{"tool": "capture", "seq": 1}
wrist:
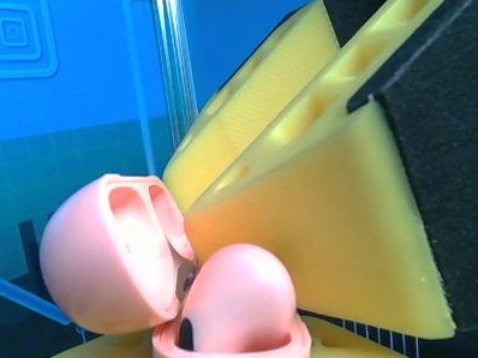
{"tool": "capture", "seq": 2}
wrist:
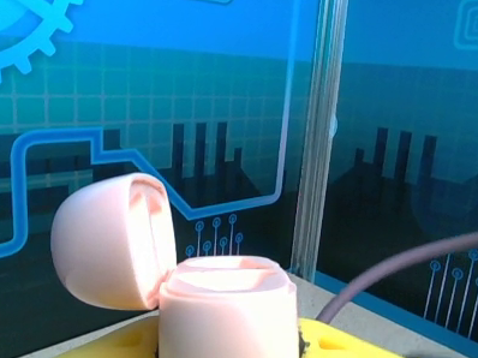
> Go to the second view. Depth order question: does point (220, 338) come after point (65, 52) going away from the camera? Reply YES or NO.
NO
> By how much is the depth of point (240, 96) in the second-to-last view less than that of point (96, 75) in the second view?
19.0 inches
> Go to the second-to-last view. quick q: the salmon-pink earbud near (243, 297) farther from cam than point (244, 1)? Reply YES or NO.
NO
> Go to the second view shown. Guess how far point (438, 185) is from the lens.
roughly 29.9 inches
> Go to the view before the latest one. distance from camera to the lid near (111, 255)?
roughly 2.5 inches
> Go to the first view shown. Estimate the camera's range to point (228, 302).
roughly 2.4 inches
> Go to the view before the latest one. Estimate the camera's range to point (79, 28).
roughly 26.2 inches
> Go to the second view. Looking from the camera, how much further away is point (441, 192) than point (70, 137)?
roughly 6.6 inches
